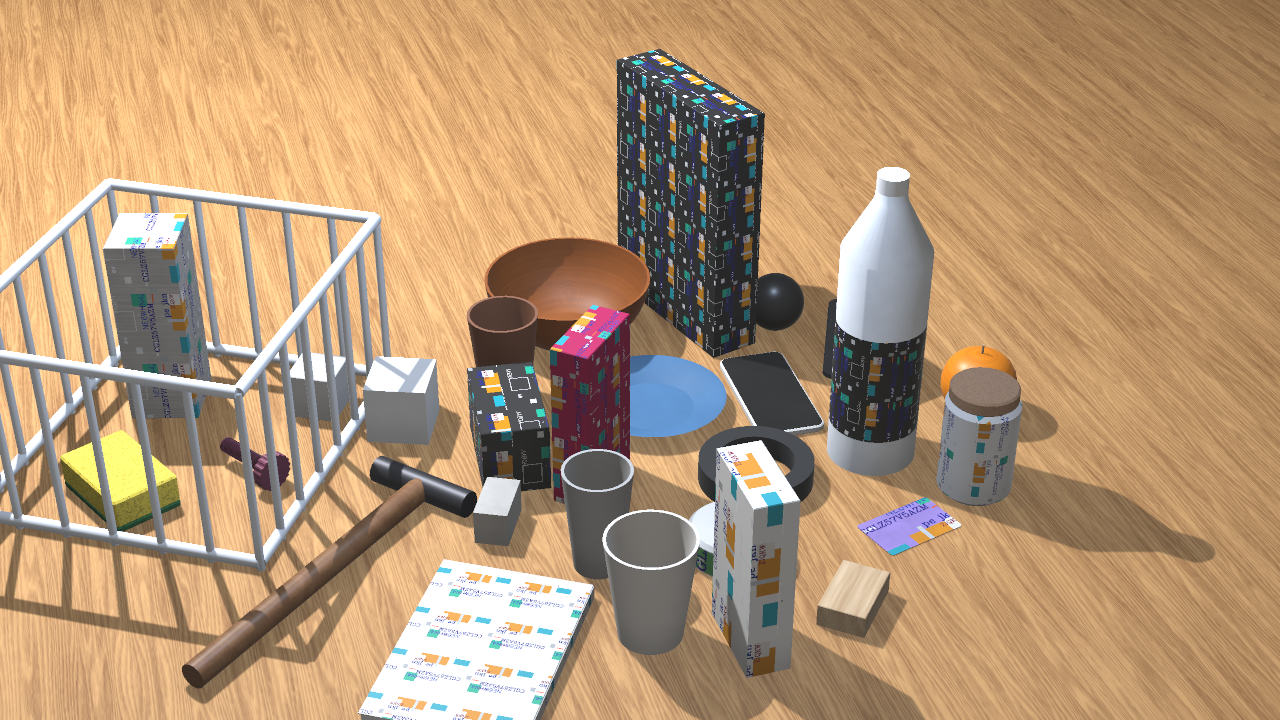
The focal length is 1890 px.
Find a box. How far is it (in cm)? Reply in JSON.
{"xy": [509, 424], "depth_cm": 181.7}
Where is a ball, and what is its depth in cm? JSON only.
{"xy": [778, 301], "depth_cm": 206.0}
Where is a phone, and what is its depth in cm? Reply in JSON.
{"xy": [771, 393], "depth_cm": 198.1}
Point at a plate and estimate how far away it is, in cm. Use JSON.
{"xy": [672, 396], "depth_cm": 198.3}
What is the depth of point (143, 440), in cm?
169.5
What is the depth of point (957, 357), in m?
1.935
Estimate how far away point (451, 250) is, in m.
2.253
